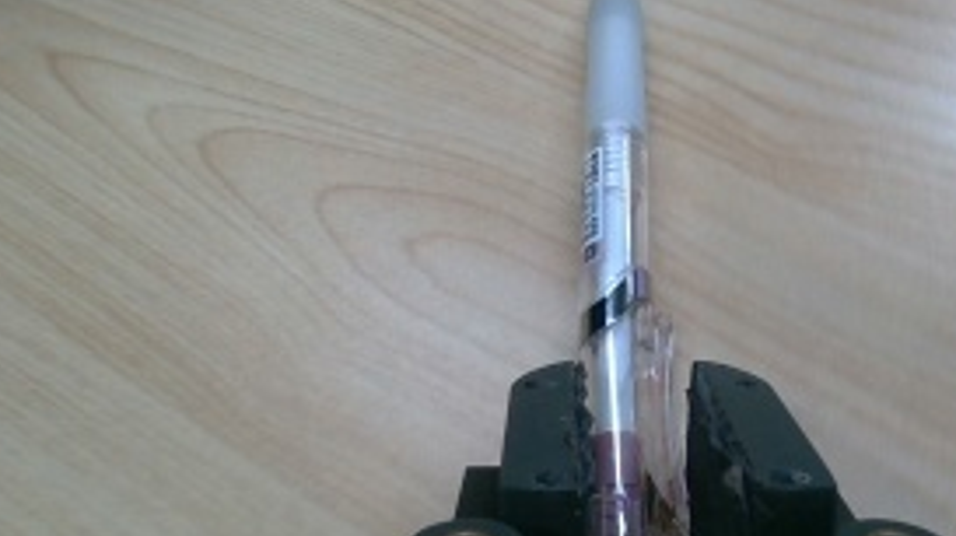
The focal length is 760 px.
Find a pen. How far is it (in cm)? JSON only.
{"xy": [639, 509], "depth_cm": 8.9}
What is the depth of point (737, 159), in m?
0.144
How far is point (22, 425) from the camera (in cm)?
12.2
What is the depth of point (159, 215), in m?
0.141
